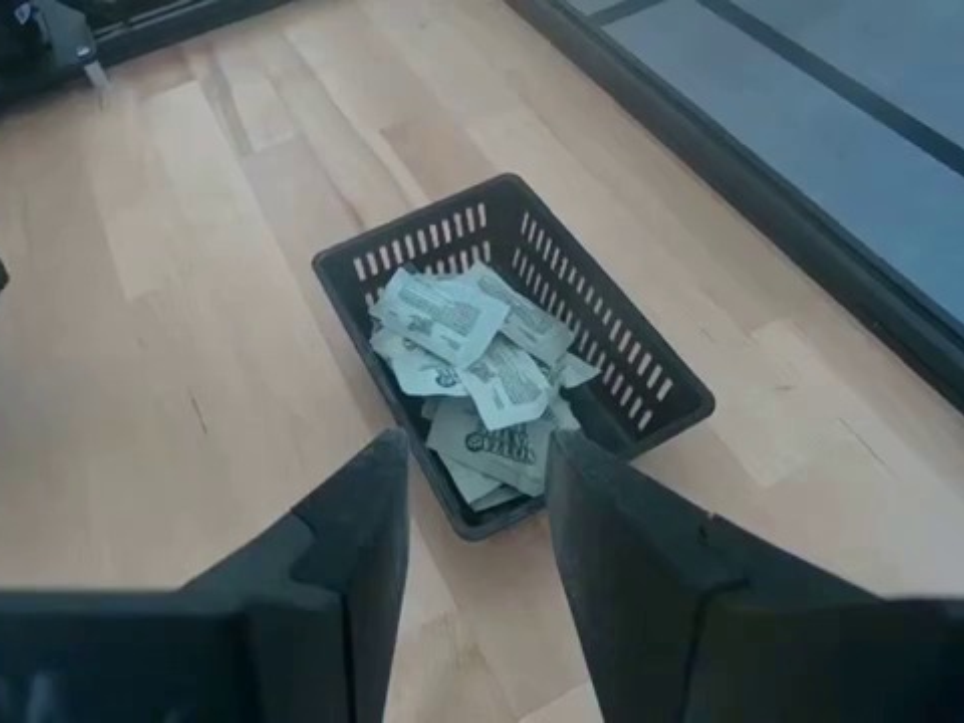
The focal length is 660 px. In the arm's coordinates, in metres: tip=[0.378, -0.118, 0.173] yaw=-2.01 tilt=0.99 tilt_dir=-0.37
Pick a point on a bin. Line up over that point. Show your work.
Bin: pixel (507, 346)
Spot straight below the gripper: (500, 681)
Gap right in the picture ~ 0.013 m
Gap up in the picture ~ 0.129 m
Picture right, in the arm's axes = (cos(yaw), sin(yaw)) = (cos(-2.01), sin(-2.01)) = (-0.425, -0.905)
Picture up, in the arm's axes = (-sin(yaw), cos(yaw)) = (0.905, -0.425)
Move = gap right * picture right + gap up * picture up = 0.013 * (-0.425, -0.905) + 0.129 * (0.905, -0.425) = (0.111, -0.067) m
New position = tip + move = (0.378, -0.118) + (0.111, -0.067) = (0.489, -0.185) m
Distance to move = sqrt(0.111**2 + (-0.067)**2) = 0.130 m
Already lined up (within 0.02 m)? 0.130 >= 0.02, so no
